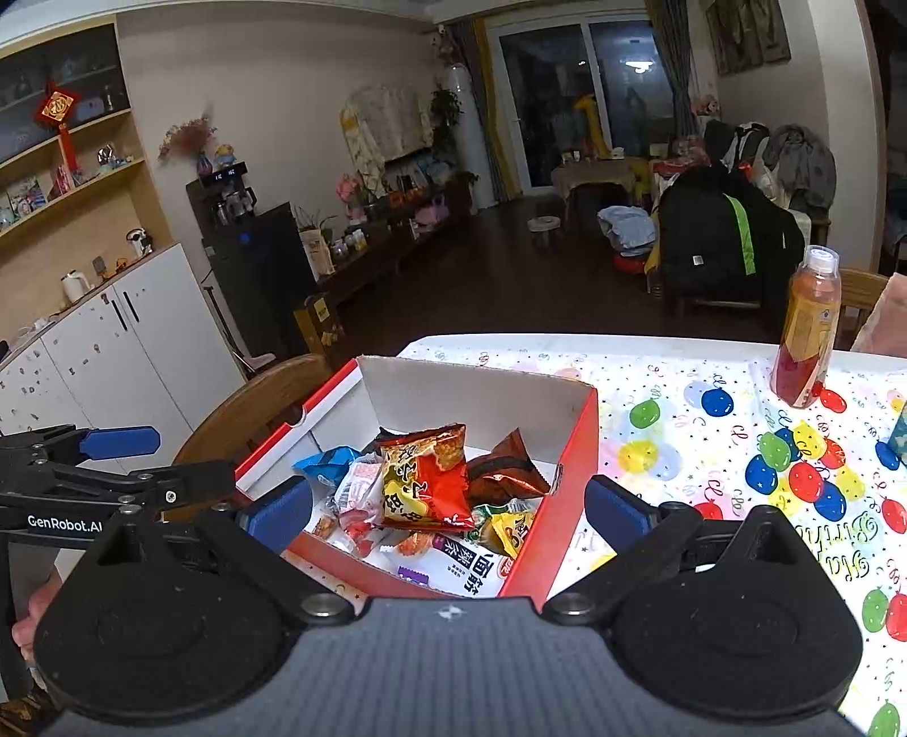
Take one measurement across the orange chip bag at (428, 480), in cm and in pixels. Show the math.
Physical size: about 7.0 cm
Endpoints: (383, 485), (466, 477)
Size in the image = sqrt((466 - 383)^2 + (485 - 477)^2) = 83 px
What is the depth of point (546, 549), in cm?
27.9
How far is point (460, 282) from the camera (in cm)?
281.9
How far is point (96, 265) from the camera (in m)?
1.470
